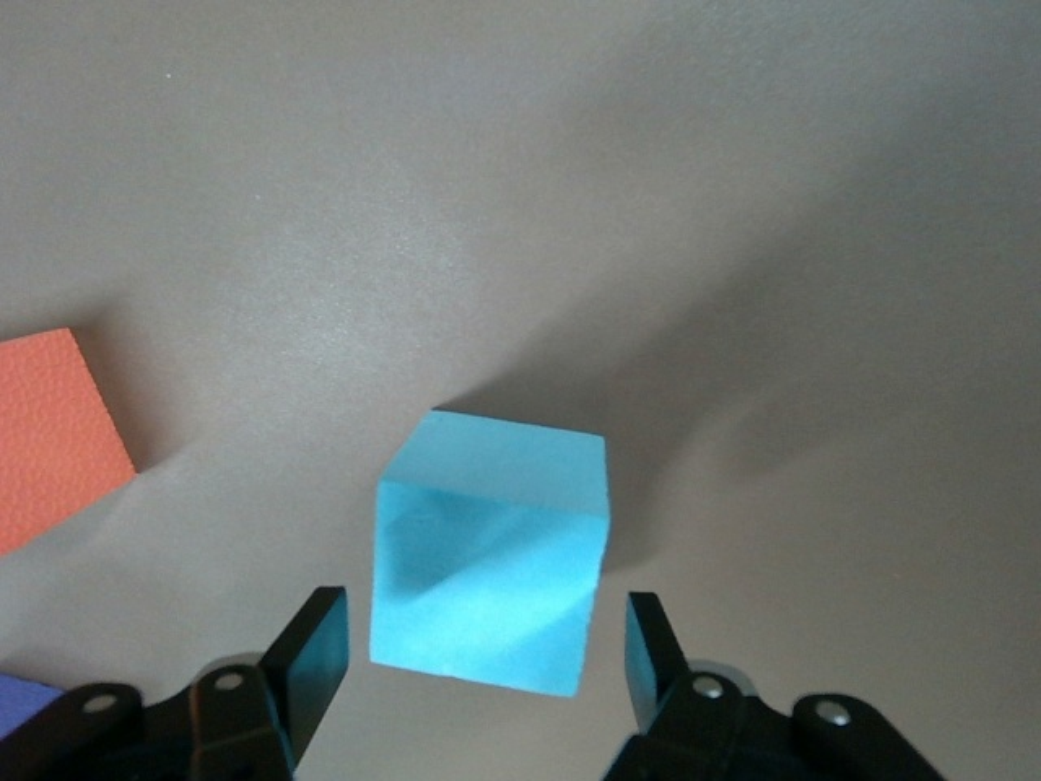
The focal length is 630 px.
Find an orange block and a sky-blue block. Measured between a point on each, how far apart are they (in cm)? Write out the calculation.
Orange block: at (62, 454), depth ≈ 20.9 cm
Sky-blue block: at (493, 508), depth ≈ 16.3 cm
Gap across the image ≈ 14.7 cm
Depth gap = 20.9 − 16.3 = 4.6 cm
Straight-line distance = √(gap across the image² + depth gap²) = √(14.7² + 4.6²) = 15.4 cm
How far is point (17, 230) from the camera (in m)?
0.214
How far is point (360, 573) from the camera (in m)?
0.242
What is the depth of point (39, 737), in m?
0.094
